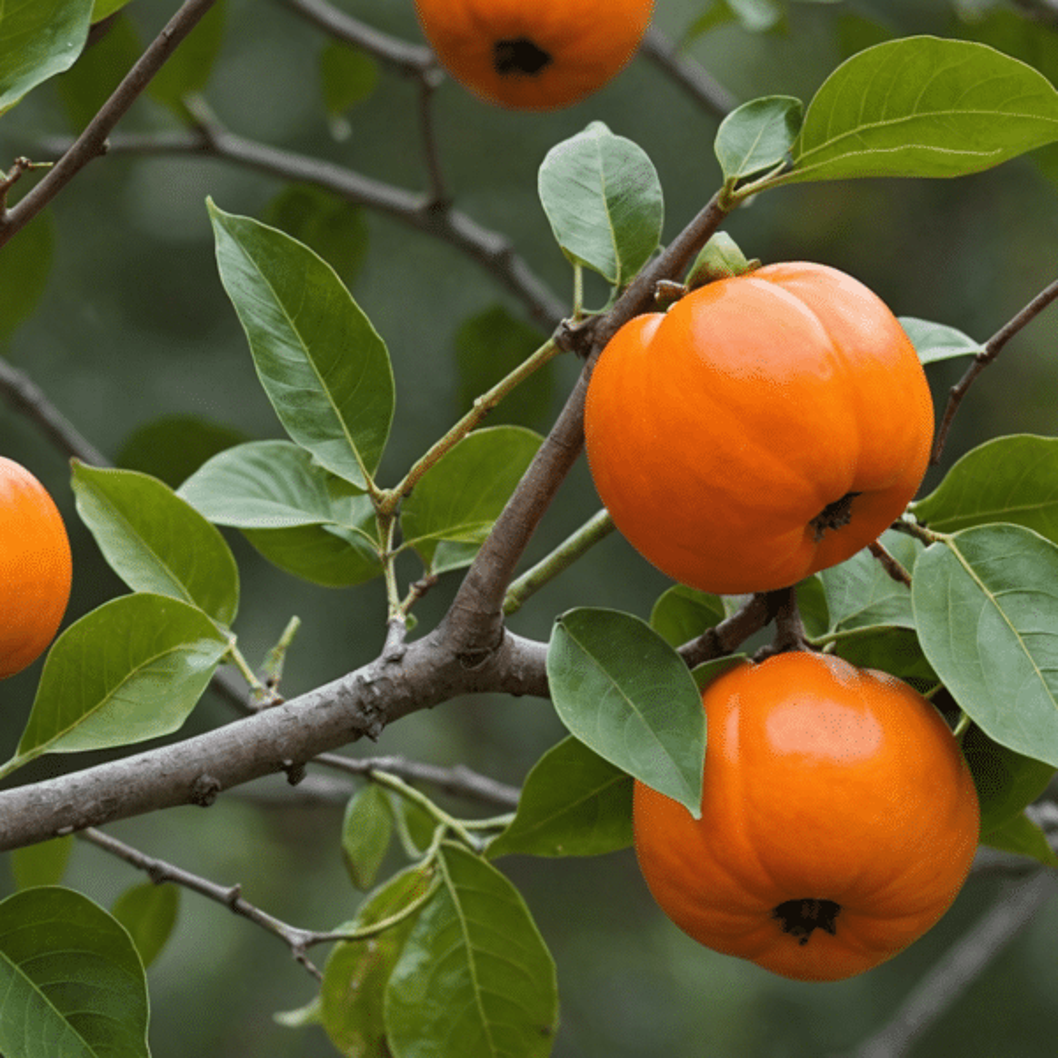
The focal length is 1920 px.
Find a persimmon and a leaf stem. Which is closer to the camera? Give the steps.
Persimmon: at (759, 429), depth ≈ 37.5 cm
Leaf stem: at (466, 424), depth ≈ 43.3 cm
Comparison: 37.5 < 43.3
Answer: persimmon
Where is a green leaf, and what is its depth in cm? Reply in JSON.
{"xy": [307, 344], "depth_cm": 45.8}
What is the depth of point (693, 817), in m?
0.401
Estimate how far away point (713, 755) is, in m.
0.414
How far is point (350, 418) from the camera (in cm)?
46.4
